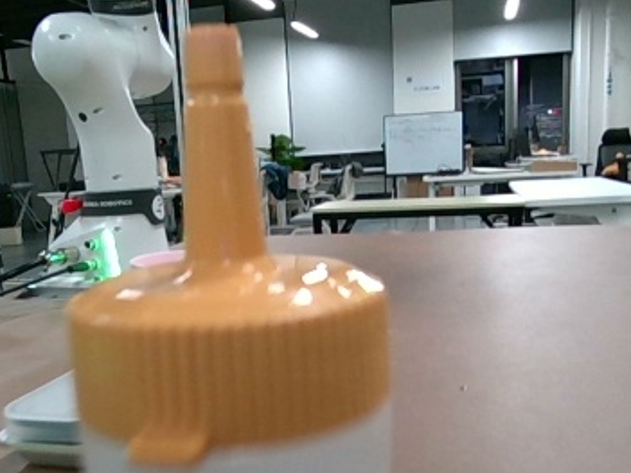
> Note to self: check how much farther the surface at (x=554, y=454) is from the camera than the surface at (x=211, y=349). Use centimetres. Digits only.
31.8
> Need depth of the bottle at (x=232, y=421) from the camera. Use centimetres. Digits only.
9.0
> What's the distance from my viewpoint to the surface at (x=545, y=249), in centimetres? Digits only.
128.5
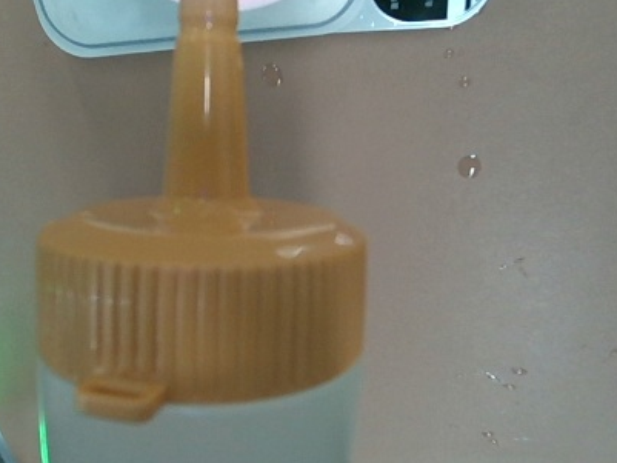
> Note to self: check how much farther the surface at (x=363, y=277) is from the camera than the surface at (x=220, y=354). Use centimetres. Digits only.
29.1
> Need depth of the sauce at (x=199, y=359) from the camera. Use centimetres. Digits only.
7.2
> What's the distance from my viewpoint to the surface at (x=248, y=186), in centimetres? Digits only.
33.7
